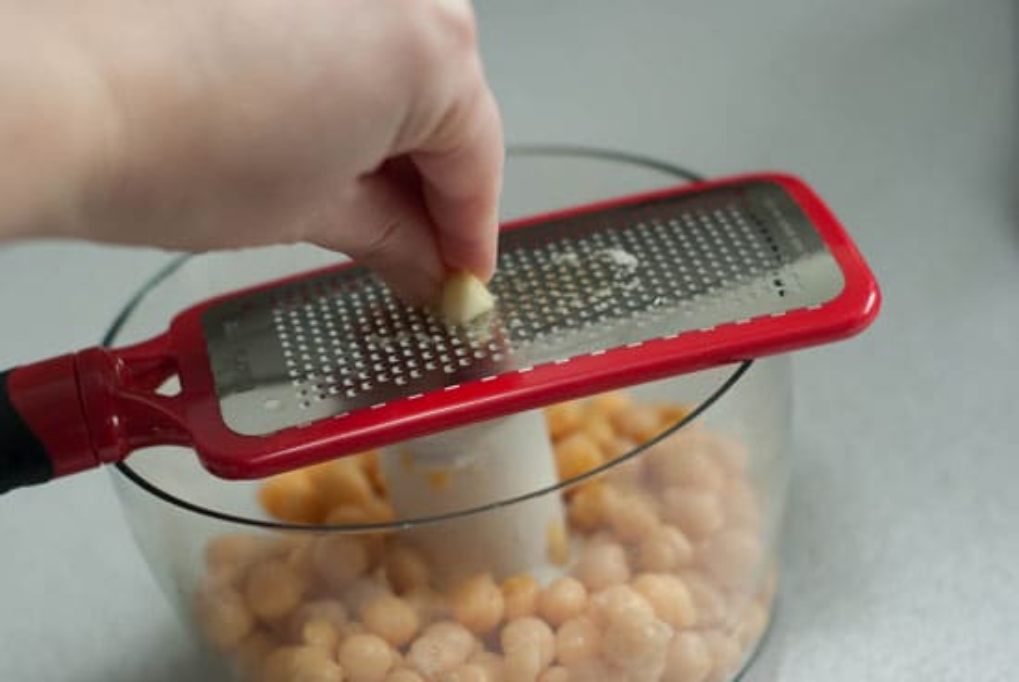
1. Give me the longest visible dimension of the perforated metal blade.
110 millimeters.
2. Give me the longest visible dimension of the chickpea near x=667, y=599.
12 millimeters.
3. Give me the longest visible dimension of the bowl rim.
109 millimeters.
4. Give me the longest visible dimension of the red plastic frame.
136 millimeters.
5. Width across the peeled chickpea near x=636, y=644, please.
10 millimeters.
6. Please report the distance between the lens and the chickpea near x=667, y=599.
362 millimeters.
